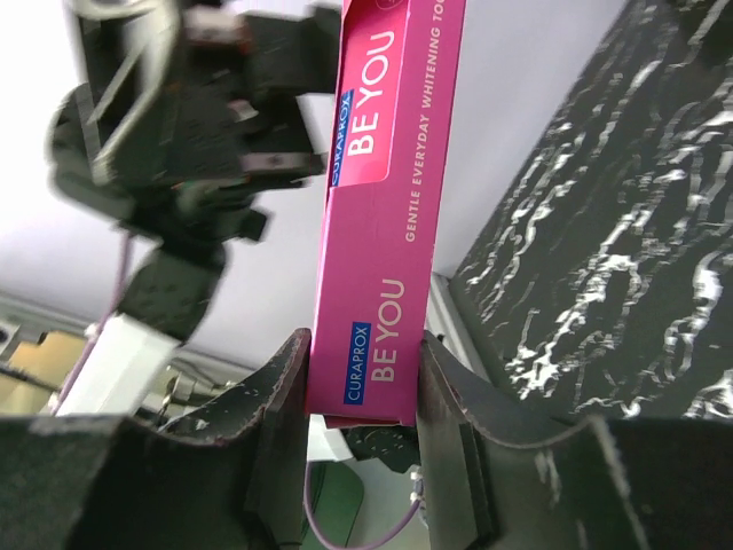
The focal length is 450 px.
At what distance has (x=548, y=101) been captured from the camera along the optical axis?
572 mm

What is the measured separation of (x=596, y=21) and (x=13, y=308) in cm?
88.8

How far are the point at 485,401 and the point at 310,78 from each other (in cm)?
20.6

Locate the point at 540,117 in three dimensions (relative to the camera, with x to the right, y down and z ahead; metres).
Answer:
(0.219, -0.210, 0.578)

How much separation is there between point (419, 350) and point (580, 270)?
13.37 inches

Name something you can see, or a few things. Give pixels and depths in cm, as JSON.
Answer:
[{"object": "pink box", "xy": [388, 172], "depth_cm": 12.3}]

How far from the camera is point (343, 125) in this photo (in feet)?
0.427

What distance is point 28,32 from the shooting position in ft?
1.627

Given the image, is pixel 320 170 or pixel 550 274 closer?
pixel 320 170

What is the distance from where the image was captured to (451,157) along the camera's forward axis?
24.47 inches

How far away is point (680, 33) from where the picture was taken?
0.400 meters

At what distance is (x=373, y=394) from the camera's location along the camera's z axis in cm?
12.4

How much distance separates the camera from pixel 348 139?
0.422 feet

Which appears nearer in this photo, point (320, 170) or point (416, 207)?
point (416, 207)

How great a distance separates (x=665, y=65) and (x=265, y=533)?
495 millimetres

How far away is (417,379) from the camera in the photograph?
12.5 centimetres

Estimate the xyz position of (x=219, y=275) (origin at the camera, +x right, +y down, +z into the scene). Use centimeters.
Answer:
(-10.5, -0.3, 31.0)

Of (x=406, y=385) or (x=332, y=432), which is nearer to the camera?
(x=406, y=385)
